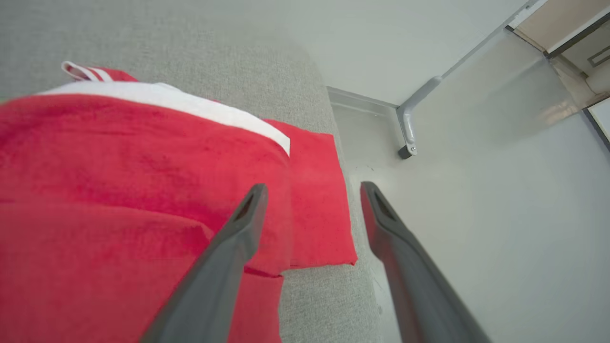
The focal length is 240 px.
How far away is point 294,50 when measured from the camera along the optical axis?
14.05 inches

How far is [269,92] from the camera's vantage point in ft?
0.926

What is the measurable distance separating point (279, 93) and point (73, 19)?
213mm

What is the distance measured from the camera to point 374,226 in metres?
0.085

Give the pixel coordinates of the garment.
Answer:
[143,176]

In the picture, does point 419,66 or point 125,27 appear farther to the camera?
point 419,66

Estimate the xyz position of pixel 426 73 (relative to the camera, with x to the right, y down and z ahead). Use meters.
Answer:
(0.407, -0.323, 0.763)

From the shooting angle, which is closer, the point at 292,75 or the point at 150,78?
the point at 150,78

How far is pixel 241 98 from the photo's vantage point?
254 mm

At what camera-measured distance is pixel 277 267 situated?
0.173 m

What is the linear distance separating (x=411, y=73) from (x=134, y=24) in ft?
2.475

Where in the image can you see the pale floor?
(476,214)

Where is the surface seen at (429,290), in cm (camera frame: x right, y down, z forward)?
(3.3, 3.1, 6.0)

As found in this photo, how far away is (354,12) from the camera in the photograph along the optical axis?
529mm

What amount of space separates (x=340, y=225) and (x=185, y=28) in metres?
0.287

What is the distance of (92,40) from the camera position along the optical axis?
0.208 m

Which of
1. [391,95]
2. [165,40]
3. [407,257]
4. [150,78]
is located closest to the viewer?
[407,257]

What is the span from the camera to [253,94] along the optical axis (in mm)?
267

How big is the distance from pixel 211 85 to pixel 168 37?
0.078 meters
